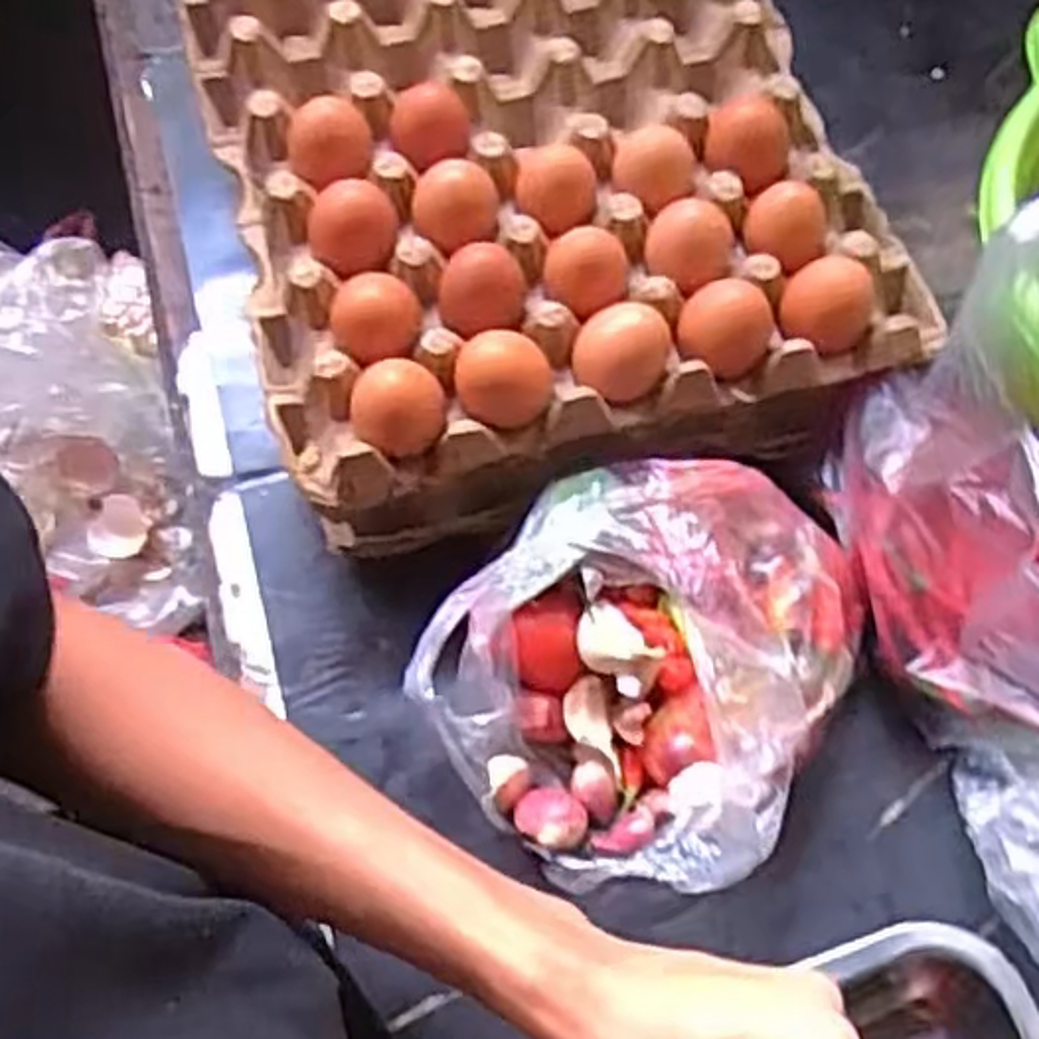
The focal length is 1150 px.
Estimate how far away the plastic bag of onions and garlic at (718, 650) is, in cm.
49.2
